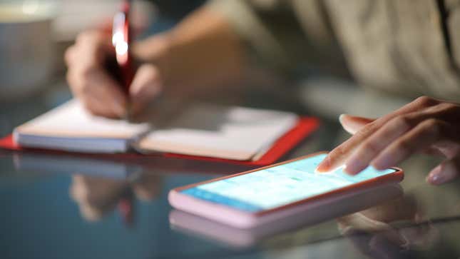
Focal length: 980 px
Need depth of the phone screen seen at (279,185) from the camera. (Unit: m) 0.681m
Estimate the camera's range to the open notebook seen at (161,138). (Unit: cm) 83.9cm
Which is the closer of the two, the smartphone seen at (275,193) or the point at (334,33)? The smartphone seen at (275,193)
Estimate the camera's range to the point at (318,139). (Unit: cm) 86.3cm
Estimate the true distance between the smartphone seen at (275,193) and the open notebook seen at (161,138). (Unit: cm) 19.7cm
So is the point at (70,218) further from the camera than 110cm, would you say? No
